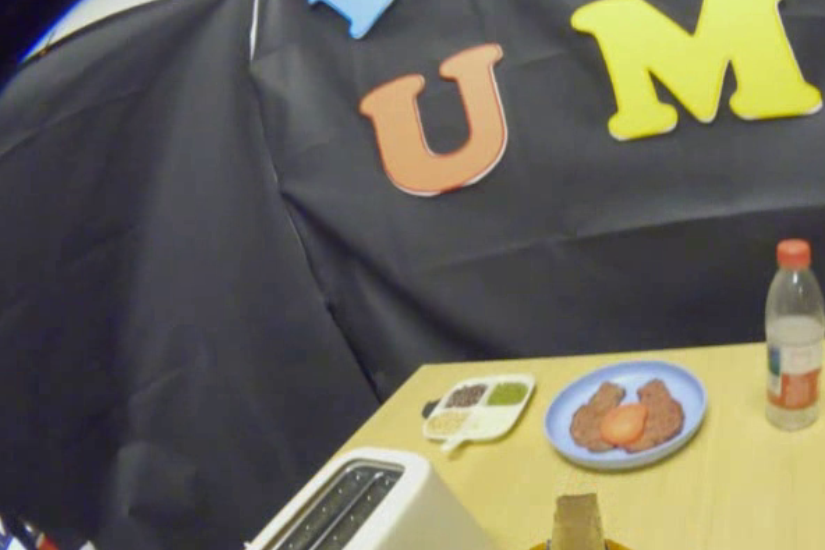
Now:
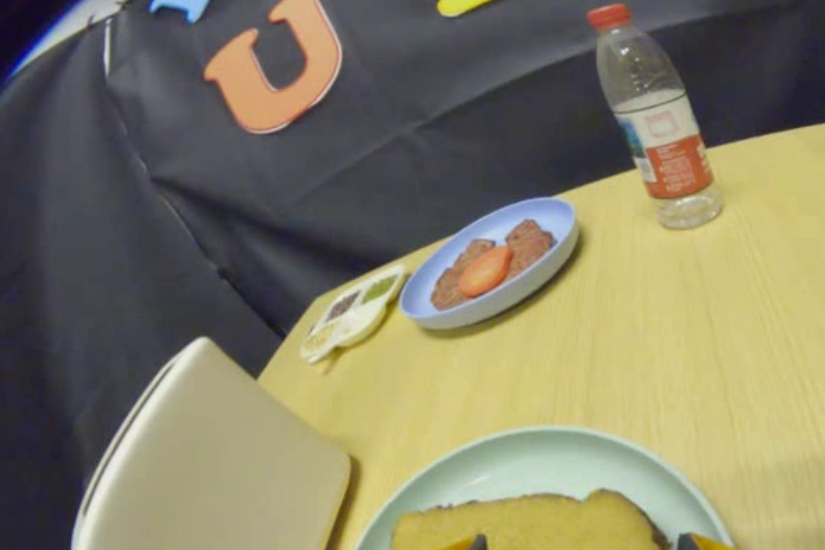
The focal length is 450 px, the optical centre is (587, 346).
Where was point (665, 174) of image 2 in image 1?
[788, 392]
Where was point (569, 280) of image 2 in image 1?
[692, 451]
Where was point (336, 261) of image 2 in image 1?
[447, 334]
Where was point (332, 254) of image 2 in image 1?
[445, 327]
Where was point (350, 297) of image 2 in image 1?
[474, 388]
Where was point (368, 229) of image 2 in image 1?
[490, 318]
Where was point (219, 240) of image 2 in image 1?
[334, 274]
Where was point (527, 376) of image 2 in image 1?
[655, 526]
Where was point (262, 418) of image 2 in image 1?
[459, 533]
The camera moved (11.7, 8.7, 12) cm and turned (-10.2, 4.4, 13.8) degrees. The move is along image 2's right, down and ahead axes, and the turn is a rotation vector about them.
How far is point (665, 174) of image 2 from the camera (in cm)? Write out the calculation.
Match in image 1: (788, 392)
Lens distortion: too large to triangulate
Depth ≈ 34.9 cm
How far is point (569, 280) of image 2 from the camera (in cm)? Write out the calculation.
Match in image 1: (692, 451)
Lens distortion: too large to triangulate
Depth ≈ 41.0 cm
